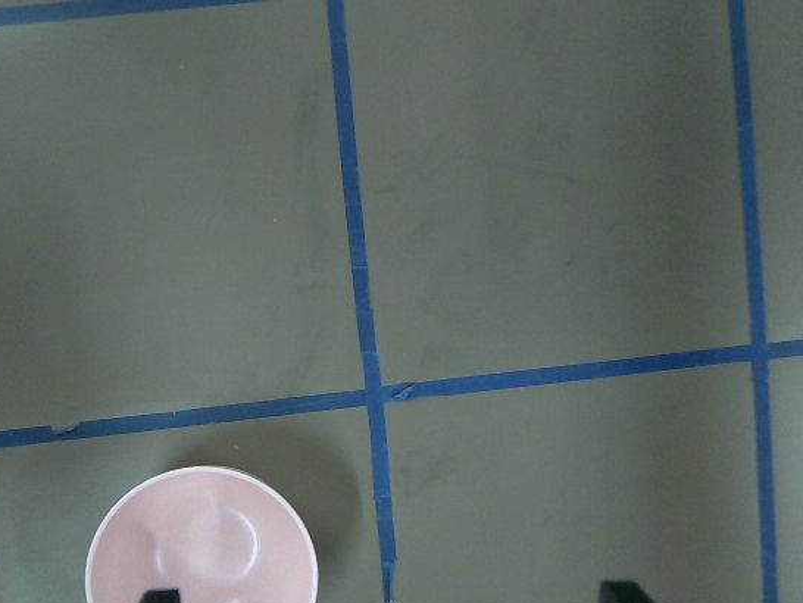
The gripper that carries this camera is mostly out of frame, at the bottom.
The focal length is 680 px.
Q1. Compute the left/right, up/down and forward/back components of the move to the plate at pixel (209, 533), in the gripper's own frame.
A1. 89 millimetres left, 73 millimetres down, 237 millimetres forward

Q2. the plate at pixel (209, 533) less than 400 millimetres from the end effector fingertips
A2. Yes

